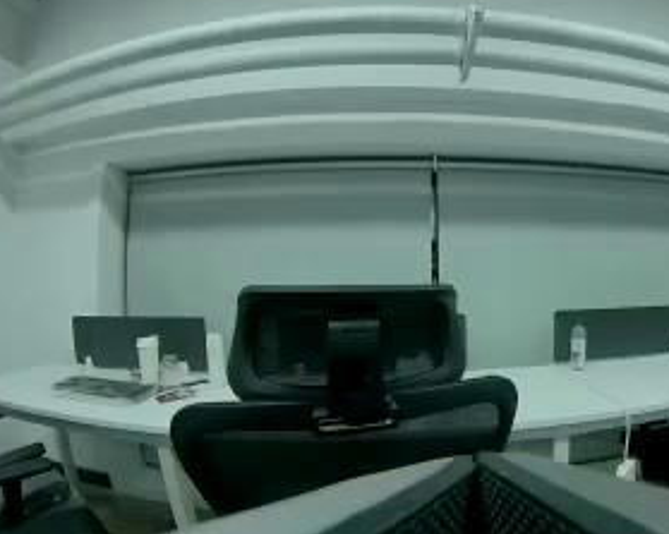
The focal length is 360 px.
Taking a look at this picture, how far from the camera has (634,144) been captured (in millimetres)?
1305

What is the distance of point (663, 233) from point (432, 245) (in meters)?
1.28

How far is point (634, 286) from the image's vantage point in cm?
142.4

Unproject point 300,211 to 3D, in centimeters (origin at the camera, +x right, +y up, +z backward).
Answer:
(-16.8, 27.0, -183.7)

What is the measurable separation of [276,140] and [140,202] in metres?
0.91

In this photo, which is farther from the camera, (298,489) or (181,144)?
(181,144)

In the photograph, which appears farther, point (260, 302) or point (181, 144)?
point (181, 144)

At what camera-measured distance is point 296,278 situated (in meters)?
1.83

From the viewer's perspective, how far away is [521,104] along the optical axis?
4.518ft

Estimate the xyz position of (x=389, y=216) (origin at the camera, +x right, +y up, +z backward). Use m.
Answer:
(0.258, 0.245, -1.740)

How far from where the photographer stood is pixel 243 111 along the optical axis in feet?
5.61

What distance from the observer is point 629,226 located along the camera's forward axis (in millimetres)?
1444

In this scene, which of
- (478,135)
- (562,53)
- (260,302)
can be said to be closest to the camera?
(260,302)

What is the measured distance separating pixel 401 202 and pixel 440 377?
1.34 m

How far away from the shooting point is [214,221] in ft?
6.36

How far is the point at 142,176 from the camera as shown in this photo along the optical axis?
2.05 metres

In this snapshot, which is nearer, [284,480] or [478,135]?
[284,480]

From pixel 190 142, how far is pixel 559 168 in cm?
184.7

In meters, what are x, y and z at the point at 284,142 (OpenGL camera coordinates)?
(-0.247, 0.572, -1.702)

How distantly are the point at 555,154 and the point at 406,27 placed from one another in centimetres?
95.7

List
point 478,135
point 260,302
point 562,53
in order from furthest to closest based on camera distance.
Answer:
point 478,135 > point 562,53 > point 260,302

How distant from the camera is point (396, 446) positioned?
17.80 inches

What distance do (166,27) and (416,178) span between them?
157.3 cm
